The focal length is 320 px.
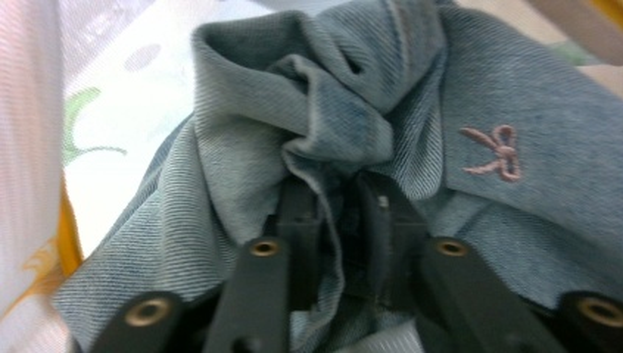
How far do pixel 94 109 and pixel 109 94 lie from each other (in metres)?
0.02

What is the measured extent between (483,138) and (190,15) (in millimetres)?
400

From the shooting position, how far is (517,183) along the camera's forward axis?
3.92 inches

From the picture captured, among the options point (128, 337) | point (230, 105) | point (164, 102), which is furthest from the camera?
point (164, 102)

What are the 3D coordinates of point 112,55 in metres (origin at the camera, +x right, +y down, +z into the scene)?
(-0.247, -0.151, 0.394)

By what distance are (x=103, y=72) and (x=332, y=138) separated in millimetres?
398

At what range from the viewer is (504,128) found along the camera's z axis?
4.04 inches

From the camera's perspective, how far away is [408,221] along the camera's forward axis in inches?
2.85

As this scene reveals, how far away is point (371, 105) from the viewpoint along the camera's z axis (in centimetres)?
9.7

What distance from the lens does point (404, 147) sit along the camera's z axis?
0.10 m

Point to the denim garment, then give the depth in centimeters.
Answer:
[508,94], 10.3 centimeters

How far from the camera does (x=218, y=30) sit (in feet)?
0.27

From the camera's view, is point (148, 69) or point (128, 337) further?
point (148, 69)

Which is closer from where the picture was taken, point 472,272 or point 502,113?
point 472,272

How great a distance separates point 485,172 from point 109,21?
53.3cm

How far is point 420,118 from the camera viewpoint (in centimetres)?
10.3

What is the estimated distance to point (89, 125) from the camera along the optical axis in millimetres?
322

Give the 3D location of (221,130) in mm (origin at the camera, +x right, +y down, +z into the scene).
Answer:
(-25, -13, 91)
